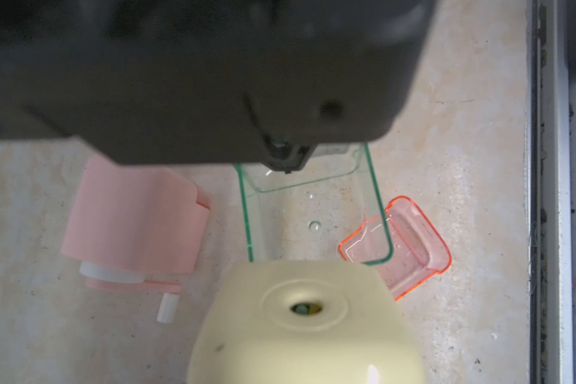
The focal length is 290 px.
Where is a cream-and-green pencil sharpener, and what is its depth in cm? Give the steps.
Location: (304, 342)
Edge pixels: (191, 357), (421, 357)
Apparent size = 421 - 191 = 230 px
Actual size ≈ 4.6 cm
Depth = focal length × actual size / apparent size = 290 × 4.6 / 230 = 5.8 cm
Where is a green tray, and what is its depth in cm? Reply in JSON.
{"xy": [304, 209], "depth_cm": 22.9}
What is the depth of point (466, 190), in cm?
22.3
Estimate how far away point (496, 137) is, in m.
0.230
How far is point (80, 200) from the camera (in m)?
0.165
